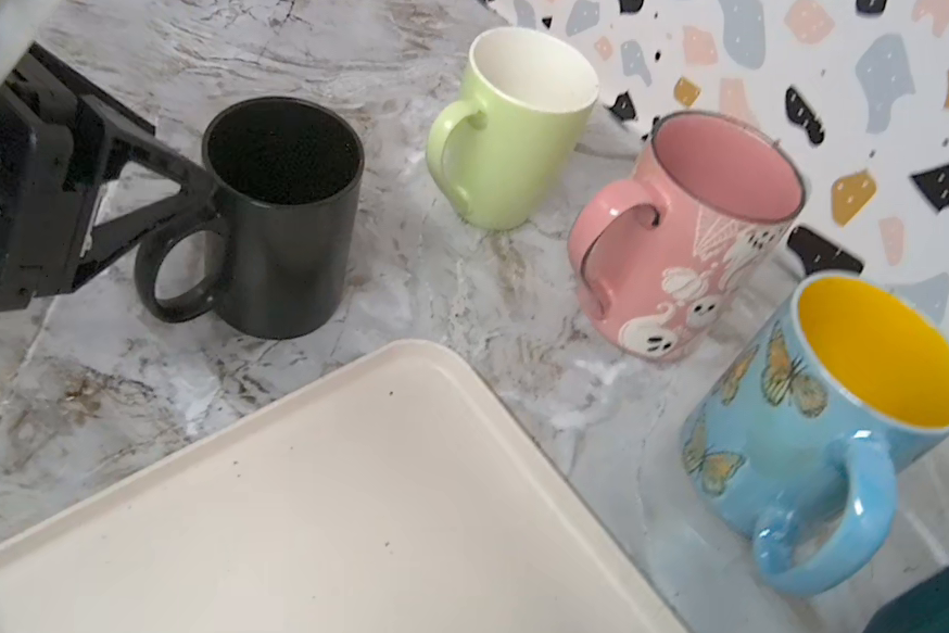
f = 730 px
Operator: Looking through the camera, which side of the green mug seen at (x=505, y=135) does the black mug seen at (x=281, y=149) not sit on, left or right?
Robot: Right.
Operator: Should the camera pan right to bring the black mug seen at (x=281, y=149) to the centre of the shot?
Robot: No.
